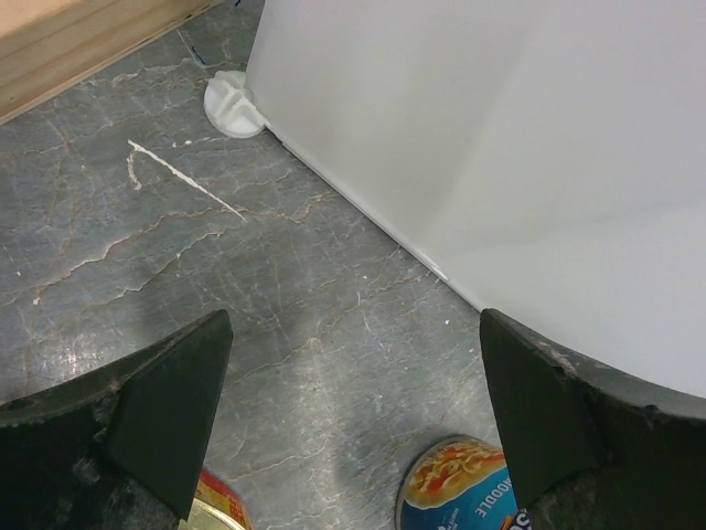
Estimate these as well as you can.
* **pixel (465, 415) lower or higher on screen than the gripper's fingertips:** lower
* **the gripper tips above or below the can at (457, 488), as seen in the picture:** above
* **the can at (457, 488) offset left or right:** right by 5.1 cm
